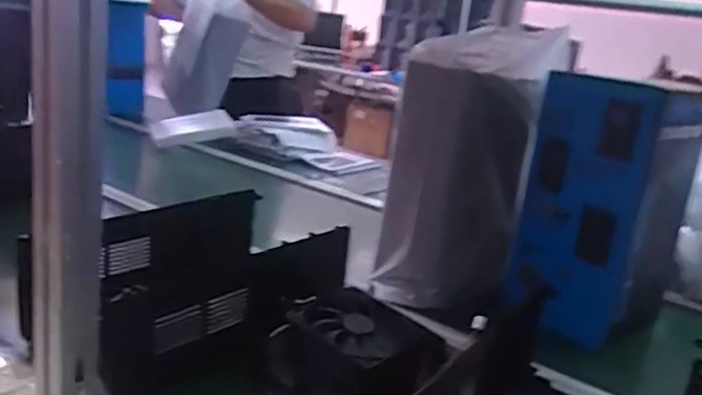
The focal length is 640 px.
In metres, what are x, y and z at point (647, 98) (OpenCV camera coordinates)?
(0.366, -0.122, 0.782)

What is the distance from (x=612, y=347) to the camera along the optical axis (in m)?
0.964

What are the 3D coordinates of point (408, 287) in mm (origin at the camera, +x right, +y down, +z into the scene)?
(89, 139, 981)

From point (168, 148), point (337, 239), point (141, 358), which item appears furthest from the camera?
point (168, 148)

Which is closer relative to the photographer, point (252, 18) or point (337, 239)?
point (337, 239)

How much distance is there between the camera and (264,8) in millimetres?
2165

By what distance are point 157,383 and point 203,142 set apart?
44.65 inches

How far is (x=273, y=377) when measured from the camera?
0.697 metres

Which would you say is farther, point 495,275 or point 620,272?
point 495,275

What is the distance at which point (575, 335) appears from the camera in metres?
0.930

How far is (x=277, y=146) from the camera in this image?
1.768 metres

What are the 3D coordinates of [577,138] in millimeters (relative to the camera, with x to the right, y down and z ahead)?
(316, -83, 885)

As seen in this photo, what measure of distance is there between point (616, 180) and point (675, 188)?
0.117 meters

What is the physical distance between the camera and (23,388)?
2.039 feet

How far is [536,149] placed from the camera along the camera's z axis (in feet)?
3.110

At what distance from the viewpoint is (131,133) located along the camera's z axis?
6.163 feet

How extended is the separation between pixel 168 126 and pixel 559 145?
122.4 cm

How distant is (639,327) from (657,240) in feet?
0.535

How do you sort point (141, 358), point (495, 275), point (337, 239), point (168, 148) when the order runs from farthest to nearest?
point (168, 148)
point (495, 275)
point (337, 239)
point (141, 358)

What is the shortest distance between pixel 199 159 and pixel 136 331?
3.632 feet

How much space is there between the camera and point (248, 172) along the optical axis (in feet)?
5.677

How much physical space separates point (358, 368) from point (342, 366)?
17 mm

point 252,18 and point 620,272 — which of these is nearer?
point 620,272
